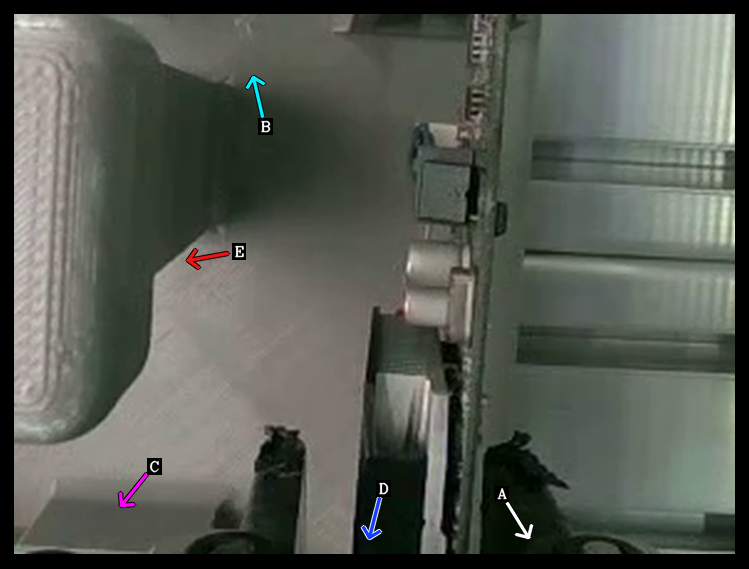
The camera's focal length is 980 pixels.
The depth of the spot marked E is 8 in.
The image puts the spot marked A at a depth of 5 in.
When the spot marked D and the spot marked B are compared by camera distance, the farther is the spot marked B.
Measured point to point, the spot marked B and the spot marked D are 4 in apart.
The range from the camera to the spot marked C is 8 in.
